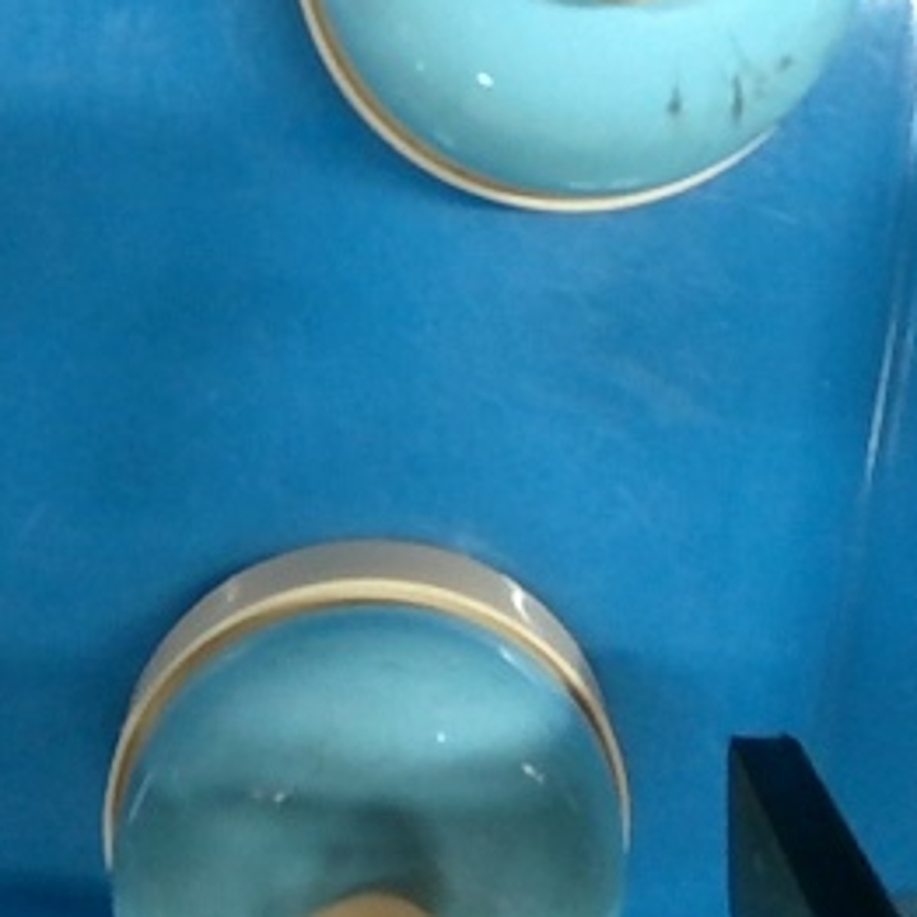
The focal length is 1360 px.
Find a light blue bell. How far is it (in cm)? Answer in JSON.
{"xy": [369, 810], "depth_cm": 13.9}
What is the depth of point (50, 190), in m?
0.164
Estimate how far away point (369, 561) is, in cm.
16.6
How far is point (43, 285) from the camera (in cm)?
16.6
